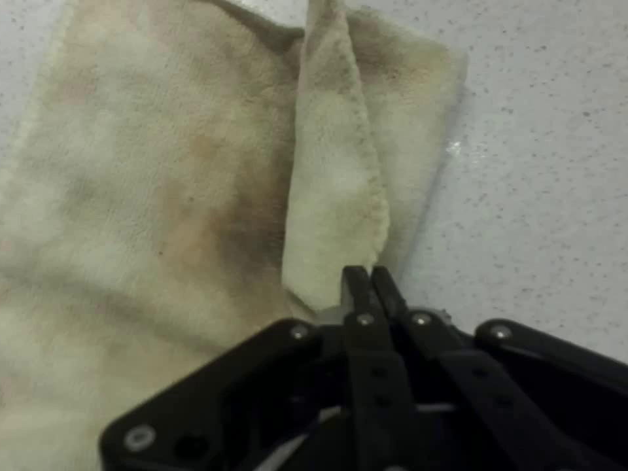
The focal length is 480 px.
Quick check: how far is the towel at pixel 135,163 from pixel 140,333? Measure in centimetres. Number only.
7.7
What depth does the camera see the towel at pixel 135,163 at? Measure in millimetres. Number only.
210
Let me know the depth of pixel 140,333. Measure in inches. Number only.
8.3
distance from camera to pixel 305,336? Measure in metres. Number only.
0.118
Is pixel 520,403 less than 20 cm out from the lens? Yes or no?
Yes
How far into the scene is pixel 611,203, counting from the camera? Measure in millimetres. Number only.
222
